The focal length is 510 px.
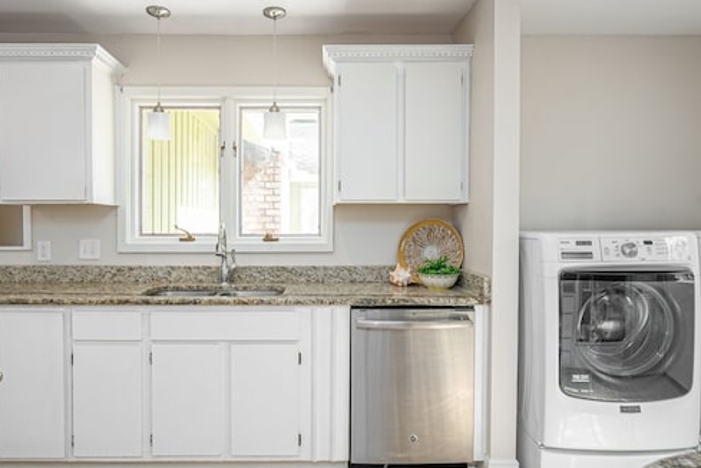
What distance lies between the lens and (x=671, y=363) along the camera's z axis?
2413 mm

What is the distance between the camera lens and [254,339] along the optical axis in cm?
252

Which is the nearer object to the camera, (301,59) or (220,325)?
(220,325)

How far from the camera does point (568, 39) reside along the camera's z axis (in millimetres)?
3263

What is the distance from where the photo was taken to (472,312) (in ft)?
8.48

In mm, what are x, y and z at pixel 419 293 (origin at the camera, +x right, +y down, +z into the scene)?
(353, 311, 2699)

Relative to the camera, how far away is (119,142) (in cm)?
306

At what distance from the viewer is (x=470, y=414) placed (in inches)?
102

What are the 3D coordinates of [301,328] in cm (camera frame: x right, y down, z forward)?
(-25, 47, 255)

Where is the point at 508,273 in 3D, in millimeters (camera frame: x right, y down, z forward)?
(759, 192, 2541)

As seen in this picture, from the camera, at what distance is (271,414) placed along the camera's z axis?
2.53 meters

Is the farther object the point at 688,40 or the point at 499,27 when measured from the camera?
the point at 688,40

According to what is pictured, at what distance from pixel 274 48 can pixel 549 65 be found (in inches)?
67.1

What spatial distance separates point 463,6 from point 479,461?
7.86 feet

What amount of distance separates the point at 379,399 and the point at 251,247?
121 cm

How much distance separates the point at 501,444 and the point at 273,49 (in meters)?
2.55

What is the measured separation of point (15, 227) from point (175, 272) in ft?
3.35

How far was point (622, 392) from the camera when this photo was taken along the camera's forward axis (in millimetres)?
2386

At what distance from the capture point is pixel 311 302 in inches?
100

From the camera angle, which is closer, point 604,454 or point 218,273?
point 604,454

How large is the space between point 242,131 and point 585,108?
2133 mm
